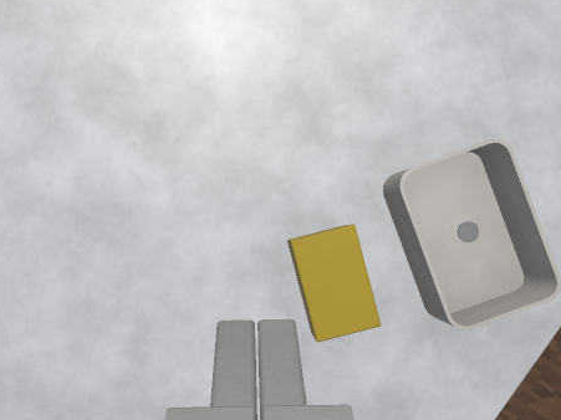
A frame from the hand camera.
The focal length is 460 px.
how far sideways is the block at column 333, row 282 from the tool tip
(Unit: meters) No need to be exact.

About 0.07 m to the right, I think.

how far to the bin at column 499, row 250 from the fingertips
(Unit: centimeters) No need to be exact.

I estimate 37 cm.

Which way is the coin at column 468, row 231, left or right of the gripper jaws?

The coin at column 468, row 231? right.

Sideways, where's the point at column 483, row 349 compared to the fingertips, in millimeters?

Close to 225 mm to the right.

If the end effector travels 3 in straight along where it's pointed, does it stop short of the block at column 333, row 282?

Yes.

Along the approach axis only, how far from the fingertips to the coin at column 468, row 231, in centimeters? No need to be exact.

Around 26 cm forward.

